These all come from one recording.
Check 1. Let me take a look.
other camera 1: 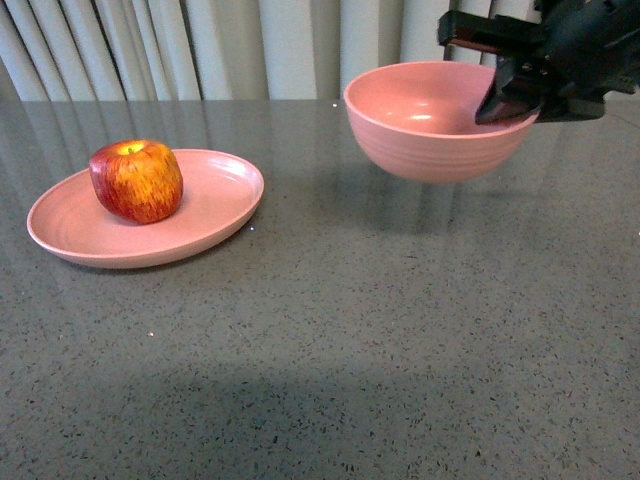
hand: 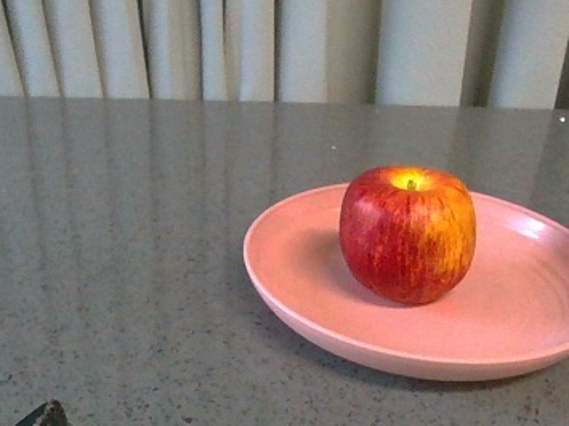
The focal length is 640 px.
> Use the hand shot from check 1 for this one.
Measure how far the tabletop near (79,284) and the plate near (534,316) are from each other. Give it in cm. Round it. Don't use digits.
twenty-five centimetres
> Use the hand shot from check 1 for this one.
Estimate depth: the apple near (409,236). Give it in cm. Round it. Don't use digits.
thirty-one centimetres
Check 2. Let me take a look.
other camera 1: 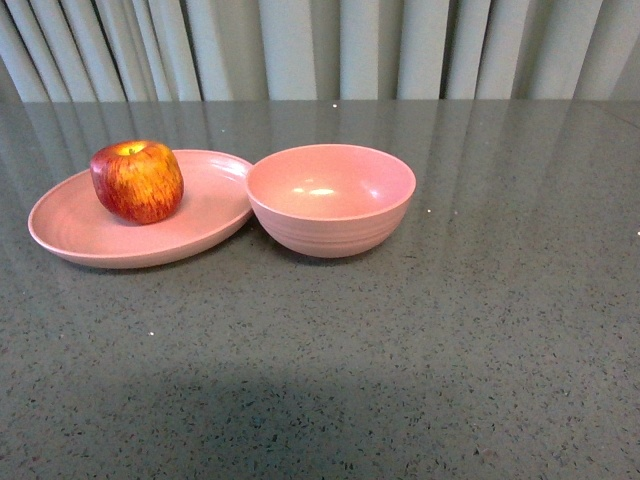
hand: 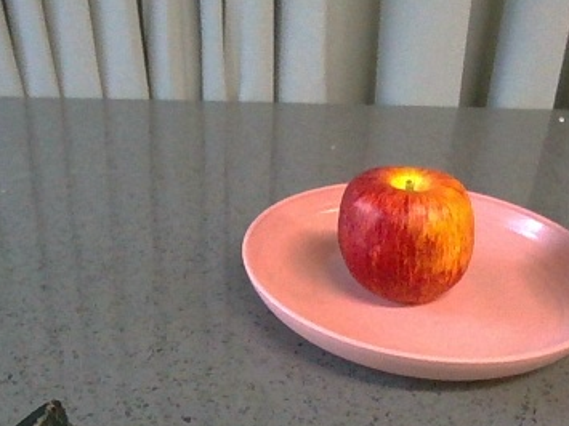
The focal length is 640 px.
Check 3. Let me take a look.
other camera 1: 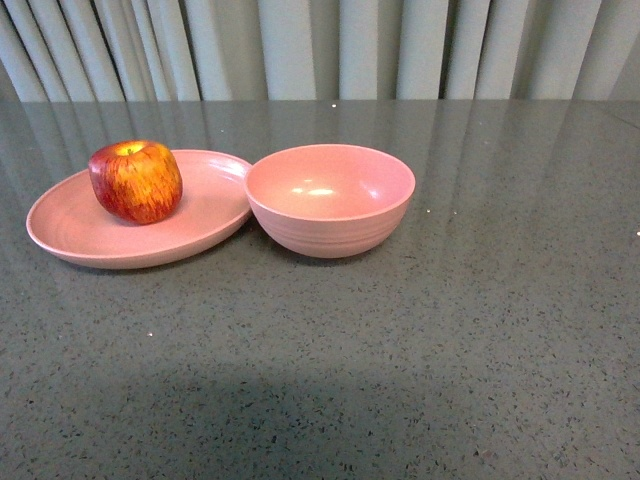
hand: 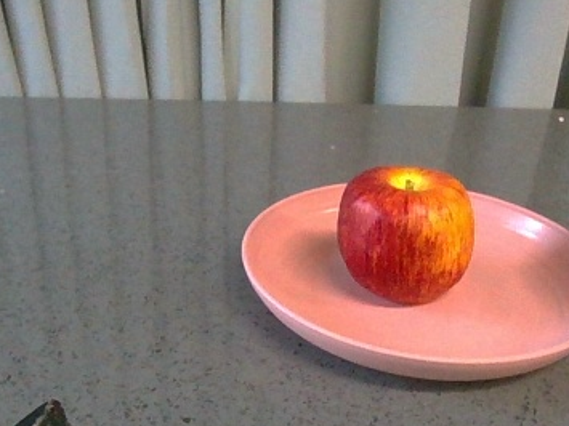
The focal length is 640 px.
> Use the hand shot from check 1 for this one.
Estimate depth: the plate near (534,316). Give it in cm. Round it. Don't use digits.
thirty-three centimetres
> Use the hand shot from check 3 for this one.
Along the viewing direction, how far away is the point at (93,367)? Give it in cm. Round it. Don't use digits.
twenty-nine centimetres
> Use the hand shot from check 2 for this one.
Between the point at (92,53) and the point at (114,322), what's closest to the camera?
the point at (114,322)
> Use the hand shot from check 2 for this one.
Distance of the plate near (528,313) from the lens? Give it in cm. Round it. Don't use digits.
thirty-three centimetres
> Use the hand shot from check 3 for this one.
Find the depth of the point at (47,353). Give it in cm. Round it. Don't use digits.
thirty centimetres
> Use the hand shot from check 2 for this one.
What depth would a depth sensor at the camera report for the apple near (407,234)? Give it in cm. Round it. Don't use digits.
thirty-one centimetres
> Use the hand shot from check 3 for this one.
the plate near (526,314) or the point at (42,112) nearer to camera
the plate near (526,314)
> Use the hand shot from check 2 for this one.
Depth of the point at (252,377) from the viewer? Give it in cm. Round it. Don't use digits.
twenty-nine centimetres
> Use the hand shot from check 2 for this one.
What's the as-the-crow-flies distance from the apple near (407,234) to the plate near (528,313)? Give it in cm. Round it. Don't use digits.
eight centimetres
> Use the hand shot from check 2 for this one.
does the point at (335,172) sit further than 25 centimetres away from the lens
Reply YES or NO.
YES
